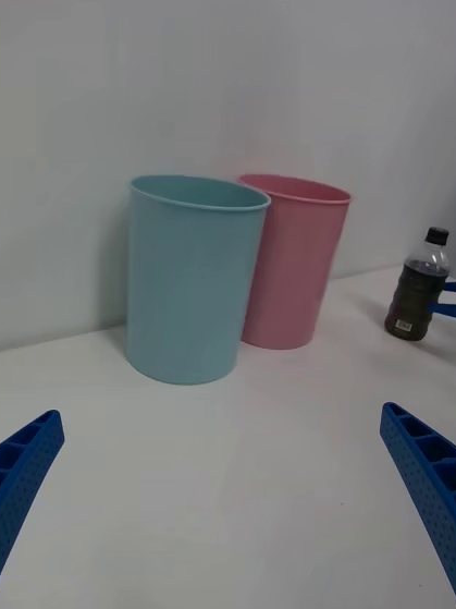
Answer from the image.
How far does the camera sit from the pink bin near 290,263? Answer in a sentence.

The distance between the lens and the pink bin near 290,263 is 54.4cm.

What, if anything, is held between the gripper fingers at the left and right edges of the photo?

The gripper is not holding anything, as its fingers are open with nothing between them.

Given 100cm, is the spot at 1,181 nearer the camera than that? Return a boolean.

True

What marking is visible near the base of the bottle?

A small, pale rectangular label resembling a barcode is visible near the base of the bottle.

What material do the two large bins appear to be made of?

The two bins appear to be made of plastic.

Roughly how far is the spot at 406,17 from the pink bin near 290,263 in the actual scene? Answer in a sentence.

In the real scene, the spot at 406,17 and the pink bin near 290,263 are separated by 51.8cm, point to point.

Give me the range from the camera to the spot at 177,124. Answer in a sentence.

The camera depth at the spot at 177,124 is 53.1cm.

